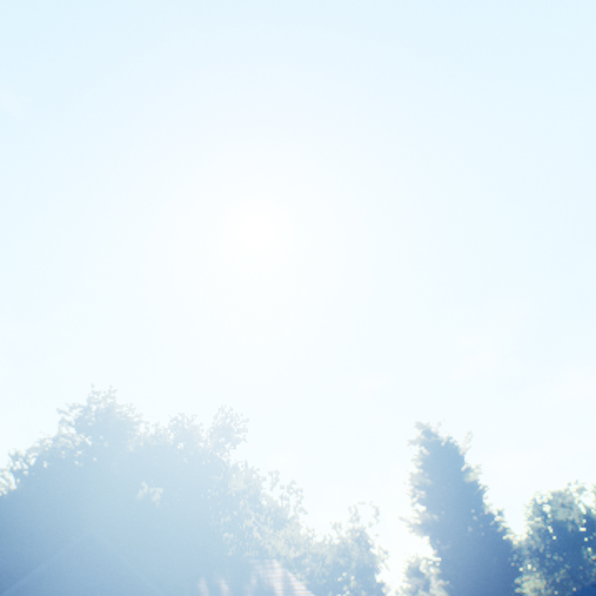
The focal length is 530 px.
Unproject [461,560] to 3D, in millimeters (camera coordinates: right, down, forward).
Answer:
(8055, 13439, 25633)

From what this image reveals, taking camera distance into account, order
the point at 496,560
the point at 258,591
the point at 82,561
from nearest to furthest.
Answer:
the point at 82,561 < the point at 496,560 < the point at 258,591

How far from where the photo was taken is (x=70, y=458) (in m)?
45.5

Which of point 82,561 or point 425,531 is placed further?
point 425,531

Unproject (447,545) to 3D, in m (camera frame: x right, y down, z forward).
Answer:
(8.14, 14.14, 28.59)

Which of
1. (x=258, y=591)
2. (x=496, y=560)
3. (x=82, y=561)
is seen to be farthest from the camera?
(x=258, y=591)

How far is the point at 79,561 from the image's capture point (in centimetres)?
2351

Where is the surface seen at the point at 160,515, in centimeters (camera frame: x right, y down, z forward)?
(-1051, 1716, 3754)

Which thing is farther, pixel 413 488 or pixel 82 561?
pixel 413 488

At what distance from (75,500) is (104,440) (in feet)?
22.7

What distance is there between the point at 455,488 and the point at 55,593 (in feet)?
70.3

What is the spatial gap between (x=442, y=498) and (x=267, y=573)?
13.6m

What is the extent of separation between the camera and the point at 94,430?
4492 centimetres

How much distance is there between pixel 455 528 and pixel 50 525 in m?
29.3

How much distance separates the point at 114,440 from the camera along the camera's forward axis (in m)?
43.1

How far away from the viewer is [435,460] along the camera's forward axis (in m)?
30.0

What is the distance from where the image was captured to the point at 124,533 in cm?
3492

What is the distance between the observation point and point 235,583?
1198 inches

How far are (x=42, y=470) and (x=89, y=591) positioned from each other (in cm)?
2441

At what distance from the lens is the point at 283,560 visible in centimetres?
3906

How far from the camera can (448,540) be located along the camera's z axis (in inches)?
1078

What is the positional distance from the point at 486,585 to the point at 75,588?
20222 millimetres
